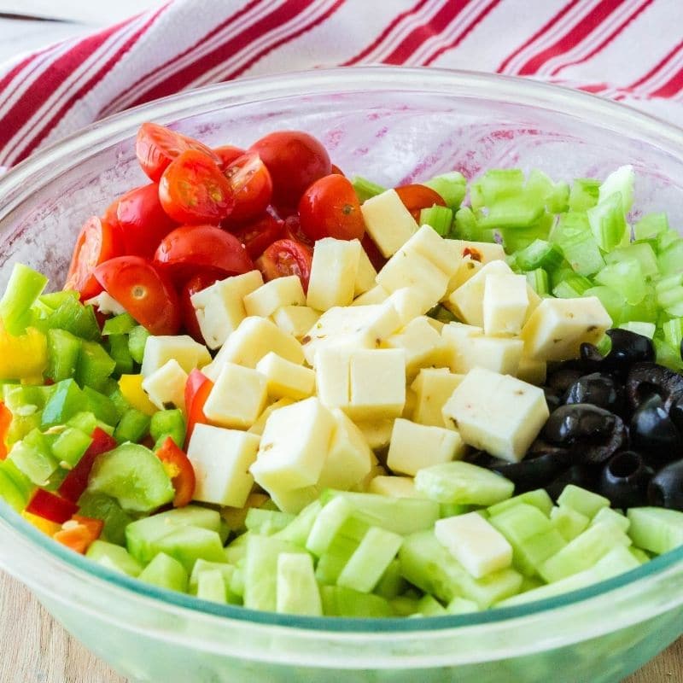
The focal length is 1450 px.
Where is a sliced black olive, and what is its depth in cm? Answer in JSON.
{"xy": [625, 480], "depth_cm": 30.2}
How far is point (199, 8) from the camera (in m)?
0.463
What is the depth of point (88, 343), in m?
0.355
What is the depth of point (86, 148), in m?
0.401
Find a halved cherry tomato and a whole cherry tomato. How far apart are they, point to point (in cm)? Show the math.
Halved cherry tomato: pixel (201, 253), depth ~ 35.4 cm
Whole cherry tomato: pixel (331, 210), depth ~ 37.1 cm
Offset in the image plane ~ 3.4 cm
Depth offset = 37.1 - 35.4 = 1.7 cm
Total distance = sqrt(offset in the image plane**2 + depth offset**2) = sqrt(3.4**2 + 1.7**2) = 3.8 cm
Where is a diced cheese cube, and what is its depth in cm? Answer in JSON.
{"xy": [497, 413], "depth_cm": 31.4}
